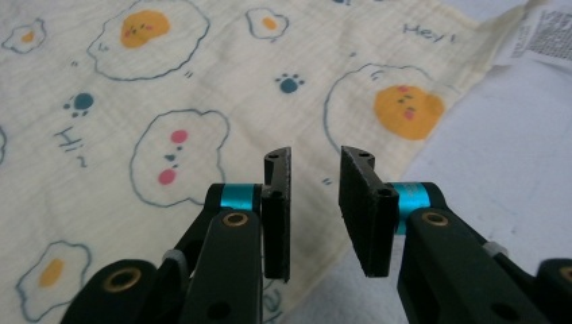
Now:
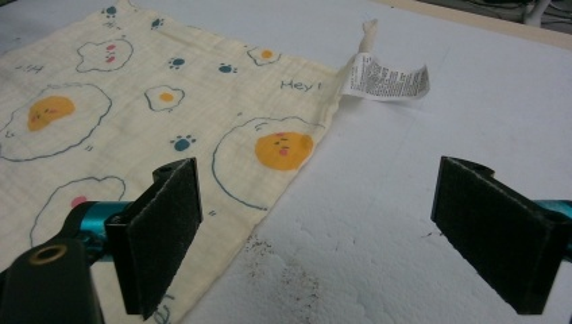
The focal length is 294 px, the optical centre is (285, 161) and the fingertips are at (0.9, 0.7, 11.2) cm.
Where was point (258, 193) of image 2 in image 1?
[380, 164]
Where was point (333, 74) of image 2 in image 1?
[473, 27]
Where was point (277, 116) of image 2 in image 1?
[396, 64]
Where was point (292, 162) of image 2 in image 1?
[419, 130]
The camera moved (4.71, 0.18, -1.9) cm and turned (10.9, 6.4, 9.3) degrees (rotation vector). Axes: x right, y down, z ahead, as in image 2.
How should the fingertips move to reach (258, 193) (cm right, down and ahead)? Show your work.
Match in image 1: (380, 164)
Lens distortion: small
Corrected for the turn = (380, 164) rotated by (-10.9, -6.4, -9.3) degrees = (350, 207)
Shift in x = 350 − 258 = 92 px
Pixels from centre = 350 − 285 = 65 px
Depth = (focal length × move right − pixels from centre × move ahead) / shift = (294 × 4.71 − 65 × (-1.9)) / 92 = (1384.74 − (-123.5)) / 92 = 1508.24 / 92 = 16.4 cm
Right of the camera = (x − centre x) × depth / focal length = (258 − 285) × 16.4 / 294 = -1.5 cm
Down from the camera = (y − centre y) × depth / focal length = (193 − 161) × 16.4 / 294 = 1.8 cm
From the fingertips = (right, down, depth) − fingertips = (-1.5, 1.8, 16.4) − (0.9, 0.7, 11.2) = (-2.4, 1.1, 5.2) cm
Between the fingers? no
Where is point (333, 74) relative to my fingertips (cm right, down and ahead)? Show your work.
Match in image 1: (473, 27)
Lens distortion: small
Corrected for the turn = (473, 27) rotated by (-10.9, -6.4, -9.3) degrees = (402, 73)
Shift in x = 402 − 333 = 69 px
Pixels from centre = 402 − 285 = 117 px
Depth = (focal length × move right − pixels from centre × move ahead) / shift = (294 × 4.71 − 117 × (-1.9)) / 69 = (1384.74 − (-222.3)) / 69 = 1607.04 / 69 = 23.3 cm
Right of the camera = (x − centre x) × depth / focal length = (333 − 285) × 23.3 / 294 = 3.8 cm
Down from the camera = (y − centre y) × depth / focal length = (74 − 161) × 23.3 / 294 = -6.9 cm
From the fingertips = (right, down, depth) − fingertips = (3.8, -6.9, 23.3) − (0.9, 0.7, 11.2) = (2.9, -7.6, 12.1) cm
Between the fingers? no
